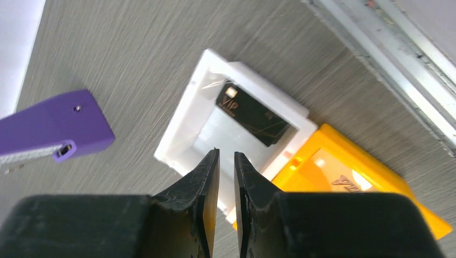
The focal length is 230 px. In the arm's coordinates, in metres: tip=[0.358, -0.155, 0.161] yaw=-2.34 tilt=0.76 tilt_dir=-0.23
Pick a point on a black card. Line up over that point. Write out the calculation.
Black card: pixel (265, 124)
Going straight down, the gripper lands at: (277, 119)
Error right in the picture: about -0.013 m
Error up in the picture: about -0.008 m
Picture right, in the arm's axes = (cos(yaw), sin(yaw)) = (cos(-2.34), sin(-2.34)) = (-0.696, -0.718)
Picture up, in the arm's axes = (-sin(yaw), cos(yaw)) = (0.718, -0.696)
Move = error right * picture right + error up * picture up = -0.013 * (-0.696, -0.718) + (-0.008) * (0.718, -0.696) = (0.003, 0.015) m
Target = tip + move = (0.358, -0.155) + (0.003, 0.015) = (0.361, -0.140) m
Distance to move = sqrt(0.003^2 + 0.015^2) = 0.015 m
Lined up before the move (within 0.02 m)? 0.015 < 0.02, so yes
